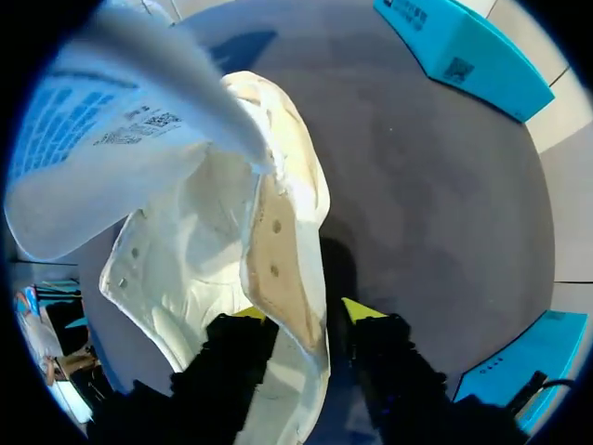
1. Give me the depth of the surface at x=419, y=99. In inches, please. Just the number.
6.8
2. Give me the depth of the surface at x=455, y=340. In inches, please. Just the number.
5.1
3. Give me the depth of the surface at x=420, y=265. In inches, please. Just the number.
5.8
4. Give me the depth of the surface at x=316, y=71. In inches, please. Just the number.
7.5
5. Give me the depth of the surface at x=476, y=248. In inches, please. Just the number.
5.6
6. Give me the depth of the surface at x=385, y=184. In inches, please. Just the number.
6.4
